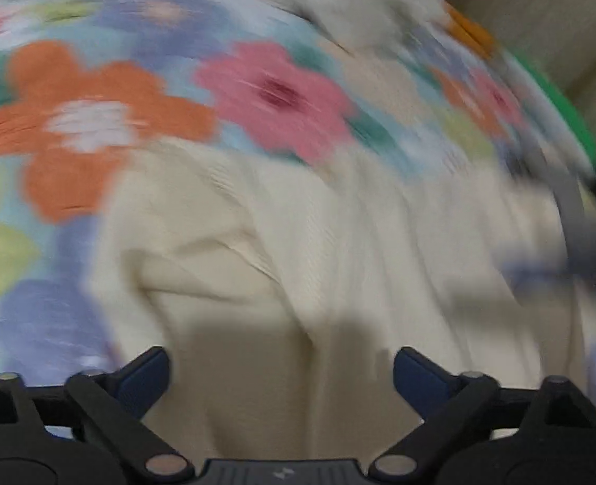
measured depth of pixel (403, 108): 44.1 centimetres
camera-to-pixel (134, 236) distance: 19.6 centimetres
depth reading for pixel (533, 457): 5.5 centimetres
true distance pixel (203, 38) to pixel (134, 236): 24.2 centimetres
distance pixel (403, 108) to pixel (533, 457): 44.3 centimetres
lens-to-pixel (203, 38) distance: 33.6 centimetres
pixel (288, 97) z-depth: 34.0 centimetres
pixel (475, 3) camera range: 106.8 centimetres
